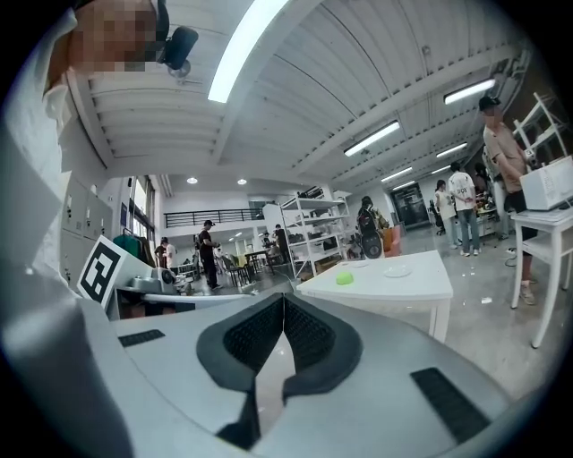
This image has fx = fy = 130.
- please estimate depth for pixel (286, 137)
Give it in m.
- roughly 2.23 m
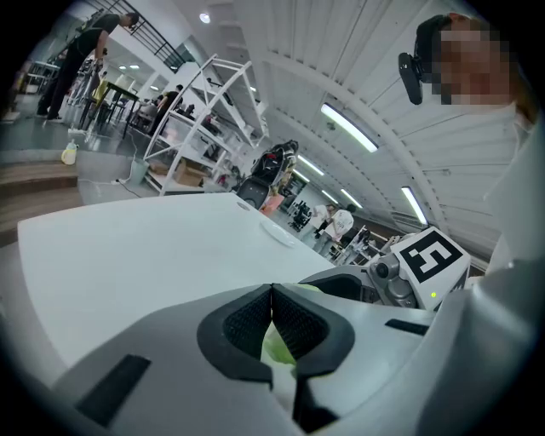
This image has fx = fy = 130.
- please estimate depth for pixel (255, 280)
Give it in m.
- roughly 0.19 m
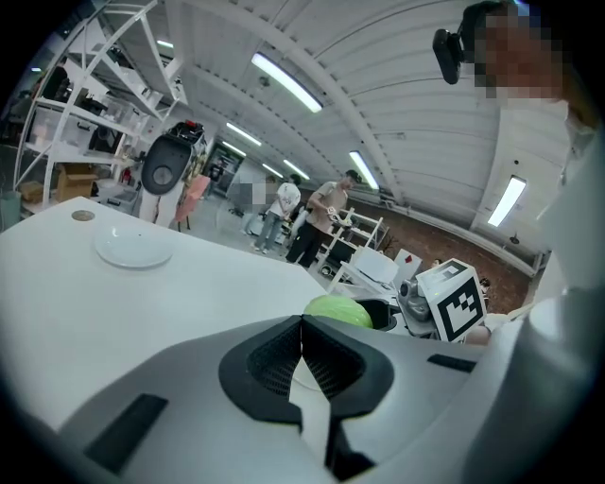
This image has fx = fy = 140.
- please estimate depth for pixel (414, 148)
Give it in m.
- roughly 1.73 m
